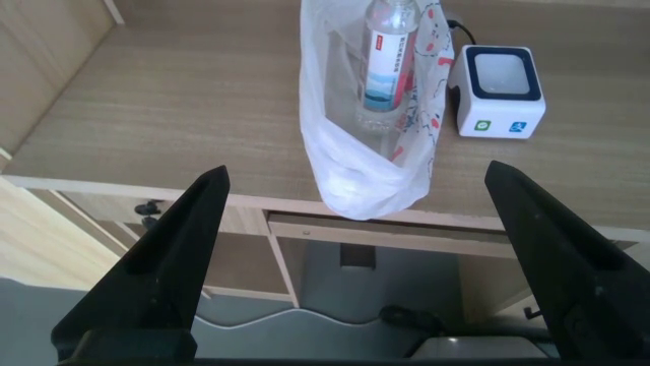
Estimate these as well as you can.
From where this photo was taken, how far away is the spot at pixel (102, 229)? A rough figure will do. ~0.59 m.
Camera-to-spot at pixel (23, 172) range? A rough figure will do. ~0.41 m.
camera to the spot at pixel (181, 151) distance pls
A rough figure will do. ~0.42 m.
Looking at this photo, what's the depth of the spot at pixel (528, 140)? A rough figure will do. ~0.43 m.
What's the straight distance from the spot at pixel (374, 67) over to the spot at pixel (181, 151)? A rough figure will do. ~0.25 m.
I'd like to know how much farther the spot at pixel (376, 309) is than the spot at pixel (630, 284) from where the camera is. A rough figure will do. ~0.90 m.
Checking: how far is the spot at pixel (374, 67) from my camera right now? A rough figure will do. ~0.35 m.
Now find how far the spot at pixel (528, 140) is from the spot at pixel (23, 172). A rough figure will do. ~0.63 m.
